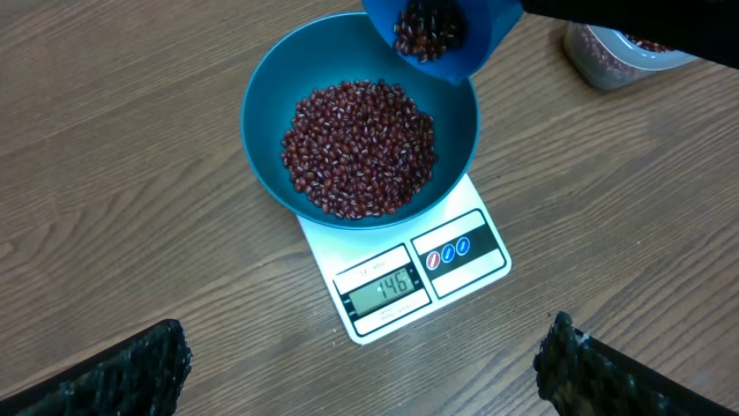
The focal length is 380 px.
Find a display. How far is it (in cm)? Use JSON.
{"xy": [390, 287], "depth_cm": 31.8}
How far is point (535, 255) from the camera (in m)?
0.34
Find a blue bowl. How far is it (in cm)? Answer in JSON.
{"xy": [335, 51], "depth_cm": 30.9}
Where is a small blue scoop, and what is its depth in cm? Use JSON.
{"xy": [463, 61], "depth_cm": 19.2}
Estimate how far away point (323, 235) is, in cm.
32.4
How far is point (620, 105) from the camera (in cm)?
38.1
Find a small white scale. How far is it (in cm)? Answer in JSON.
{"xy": [404, 267], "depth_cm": 32.0}
